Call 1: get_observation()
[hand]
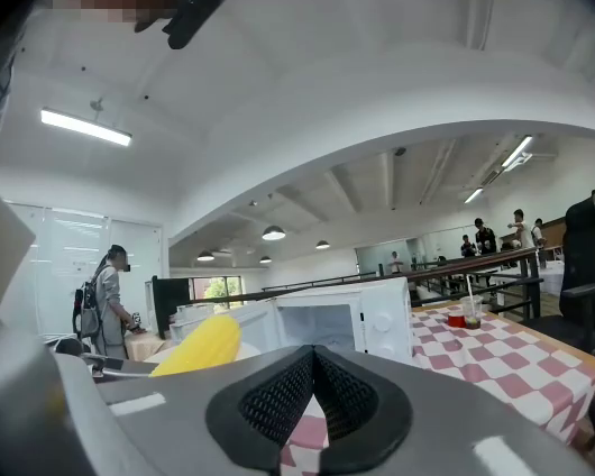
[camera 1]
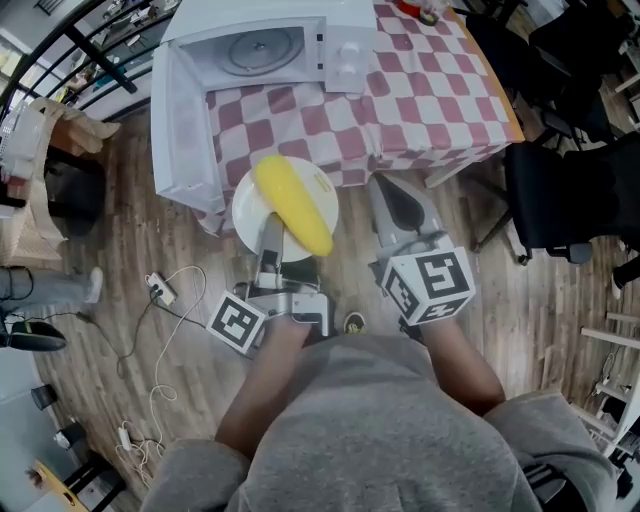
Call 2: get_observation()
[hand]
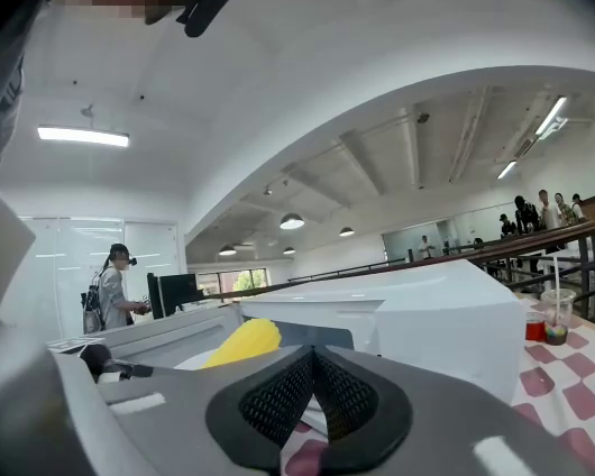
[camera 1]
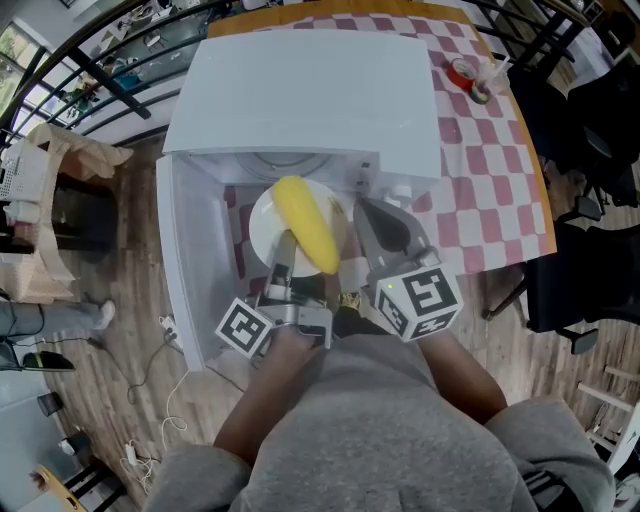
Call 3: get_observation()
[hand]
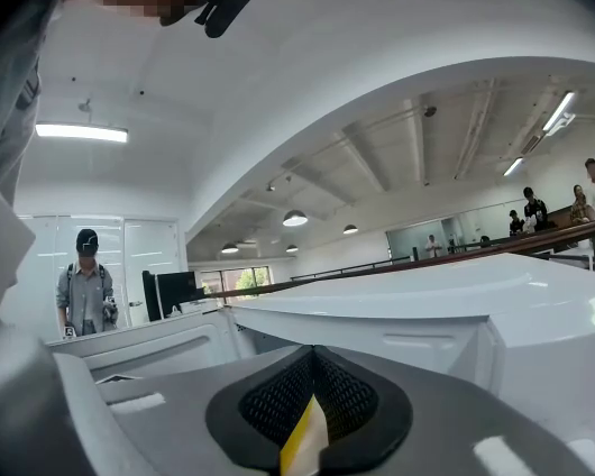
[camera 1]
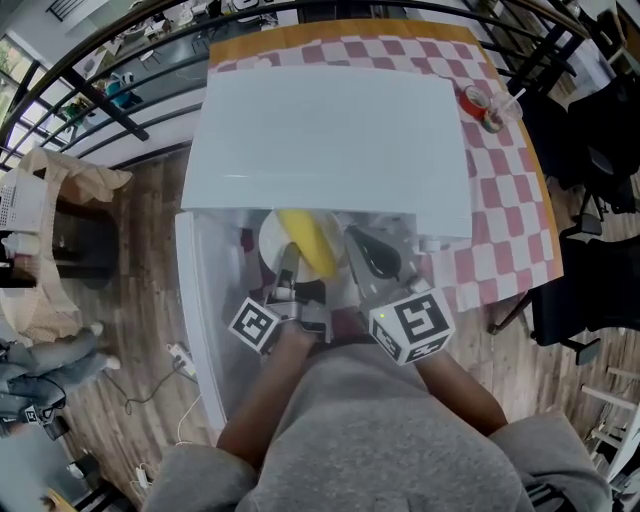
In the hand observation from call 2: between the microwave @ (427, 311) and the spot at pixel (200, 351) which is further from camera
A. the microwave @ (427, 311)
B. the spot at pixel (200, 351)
B
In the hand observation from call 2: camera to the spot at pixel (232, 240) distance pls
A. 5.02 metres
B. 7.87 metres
A
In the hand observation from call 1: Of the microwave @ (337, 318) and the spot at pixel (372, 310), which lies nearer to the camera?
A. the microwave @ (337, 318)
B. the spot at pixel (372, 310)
B
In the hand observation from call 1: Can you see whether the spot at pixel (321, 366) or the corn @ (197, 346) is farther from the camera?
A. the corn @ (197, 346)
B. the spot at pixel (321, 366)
A
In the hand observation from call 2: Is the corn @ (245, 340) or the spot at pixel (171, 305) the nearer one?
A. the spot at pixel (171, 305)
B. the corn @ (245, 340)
B
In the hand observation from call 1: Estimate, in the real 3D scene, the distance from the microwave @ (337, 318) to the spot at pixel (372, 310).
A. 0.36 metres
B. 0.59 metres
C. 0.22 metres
A
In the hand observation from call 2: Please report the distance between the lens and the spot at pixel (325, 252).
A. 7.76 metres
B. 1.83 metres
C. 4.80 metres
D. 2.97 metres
C
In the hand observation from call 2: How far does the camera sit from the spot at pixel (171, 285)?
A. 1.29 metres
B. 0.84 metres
A
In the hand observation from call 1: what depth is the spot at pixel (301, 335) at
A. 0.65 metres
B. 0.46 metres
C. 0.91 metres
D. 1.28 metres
A
